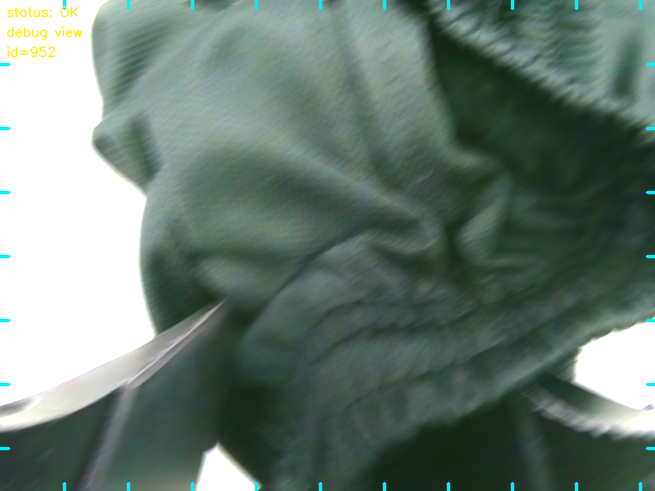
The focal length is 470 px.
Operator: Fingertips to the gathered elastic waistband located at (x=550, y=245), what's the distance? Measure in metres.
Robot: 0.067 m
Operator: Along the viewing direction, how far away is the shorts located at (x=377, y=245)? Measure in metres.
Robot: 0.116 m
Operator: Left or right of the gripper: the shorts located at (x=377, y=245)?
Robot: Right
